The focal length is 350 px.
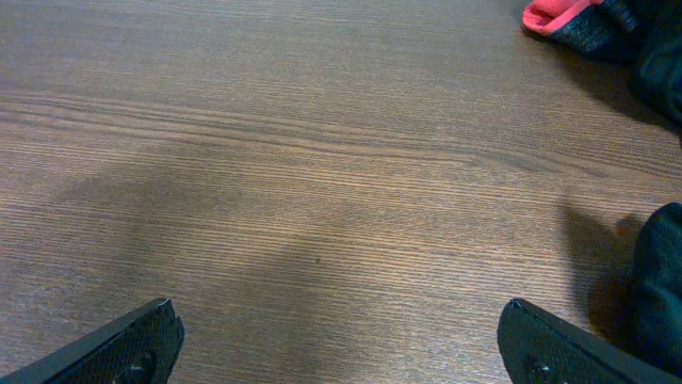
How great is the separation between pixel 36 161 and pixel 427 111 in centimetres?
29.6

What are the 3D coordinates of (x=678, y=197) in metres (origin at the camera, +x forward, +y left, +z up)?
(0.244, -0.243, -0.005)

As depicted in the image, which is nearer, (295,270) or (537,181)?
(295,270)

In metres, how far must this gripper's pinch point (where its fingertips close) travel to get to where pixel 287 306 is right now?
0.107

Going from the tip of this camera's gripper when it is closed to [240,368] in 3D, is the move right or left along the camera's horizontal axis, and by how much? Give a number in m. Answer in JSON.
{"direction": "left", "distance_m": 0.050}

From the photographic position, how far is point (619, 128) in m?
0.282

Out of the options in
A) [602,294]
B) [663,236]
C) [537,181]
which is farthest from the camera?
[537,181]

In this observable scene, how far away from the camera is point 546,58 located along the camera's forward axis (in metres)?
0.333

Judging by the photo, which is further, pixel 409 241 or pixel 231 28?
pixel 231 28

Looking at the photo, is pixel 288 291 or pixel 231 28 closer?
pixel 288 291

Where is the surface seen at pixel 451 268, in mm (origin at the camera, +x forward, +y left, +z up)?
(210, -69, -47)

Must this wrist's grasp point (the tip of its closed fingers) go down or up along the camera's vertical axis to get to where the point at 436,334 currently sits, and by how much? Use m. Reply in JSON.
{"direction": "down", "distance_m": 0.043}

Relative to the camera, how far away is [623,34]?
0.313m

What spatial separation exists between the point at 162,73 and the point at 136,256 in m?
0.175

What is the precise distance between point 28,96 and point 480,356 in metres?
0.383

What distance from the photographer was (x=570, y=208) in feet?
0.775

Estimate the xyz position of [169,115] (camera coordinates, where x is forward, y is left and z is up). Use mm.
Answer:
(274, 134, 60)

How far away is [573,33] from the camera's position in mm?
320

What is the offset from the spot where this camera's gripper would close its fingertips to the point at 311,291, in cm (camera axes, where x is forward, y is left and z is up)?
(10.4, 1.5, -2.3)

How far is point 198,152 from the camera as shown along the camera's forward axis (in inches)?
10.01

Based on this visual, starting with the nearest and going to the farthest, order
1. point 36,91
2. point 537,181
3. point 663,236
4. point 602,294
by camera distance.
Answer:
point 663,236 → point 602,294 → point 537,181 → point 36,91

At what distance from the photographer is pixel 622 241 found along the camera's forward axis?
0.733 feet

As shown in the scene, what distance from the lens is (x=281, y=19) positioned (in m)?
0.355

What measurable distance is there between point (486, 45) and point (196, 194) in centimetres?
30.4

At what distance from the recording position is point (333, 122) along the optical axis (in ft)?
0.903

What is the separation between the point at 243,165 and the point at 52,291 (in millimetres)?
132

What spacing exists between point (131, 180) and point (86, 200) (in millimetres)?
29
